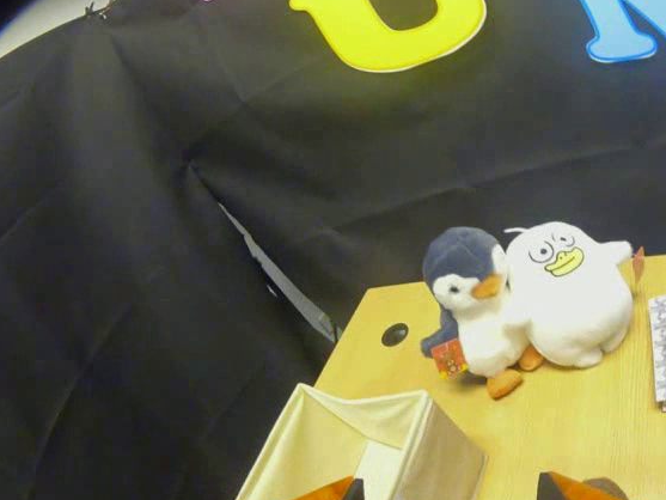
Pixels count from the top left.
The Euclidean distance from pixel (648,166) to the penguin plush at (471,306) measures 41.0 centimeters.
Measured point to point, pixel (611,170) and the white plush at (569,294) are 32.0 centimeters apart.
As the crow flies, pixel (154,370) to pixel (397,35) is 92.8 centimeters.
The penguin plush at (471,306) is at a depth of 41.7 centimeters.
